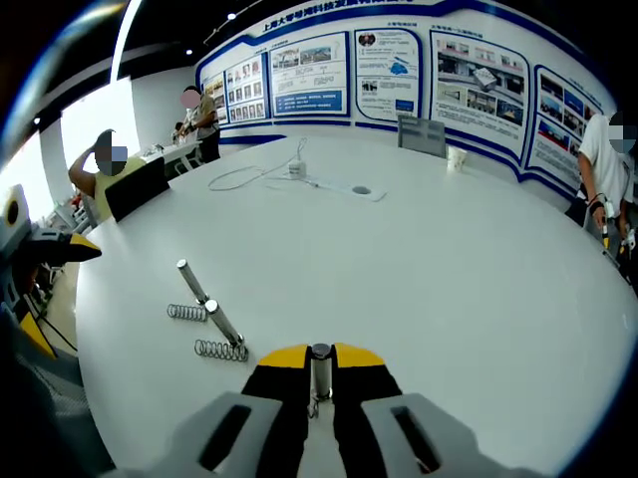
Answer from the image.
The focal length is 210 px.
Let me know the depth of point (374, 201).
Somewhere near 15.3 inches.
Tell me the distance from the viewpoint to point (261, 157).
Close to 27.9 inches.
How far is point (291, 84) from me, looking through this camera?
Looks like 80.3 inches.
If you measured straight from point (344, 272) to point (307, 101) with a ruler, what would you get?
I get 101.9 inches.
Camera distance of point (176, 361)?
Depth: 5.7 inches.
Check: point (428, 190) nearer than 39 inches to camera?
yes
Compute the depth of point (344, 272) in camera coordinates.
Approximately 9.6 inches.
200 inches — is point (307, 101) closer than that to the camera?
yes
